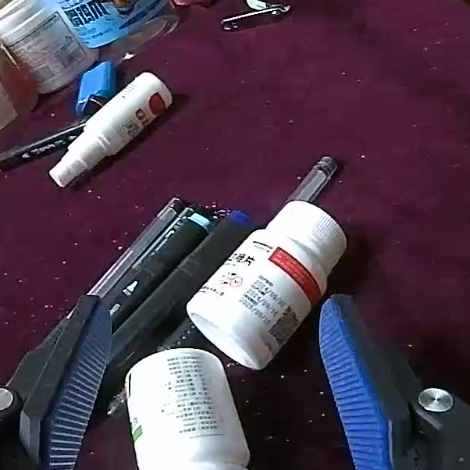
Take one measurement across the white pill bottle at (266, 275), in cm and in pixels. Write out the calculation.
True size ≈ 3.2 cm
Edge pixels: (238, 249), (308, 313)
Size in the image = √((308 - 238)² + (313 - 249)²) = 95 px
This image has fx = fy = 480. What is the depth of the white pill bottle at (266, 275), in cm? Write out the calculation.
Distance = focal length × true size / size in the image = 480 × 3.2 / 95 = 16.2 cm
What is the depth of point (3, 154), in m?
0.408
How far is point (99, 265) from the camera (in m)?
0.250
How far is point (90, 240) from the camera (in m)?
0.269
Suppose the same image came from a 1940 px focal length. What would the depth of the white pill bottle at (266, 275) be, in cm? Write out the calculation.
Distance = focal length × true size / size in the image = 1940 × 3.2 / 95 = 65.3 cm
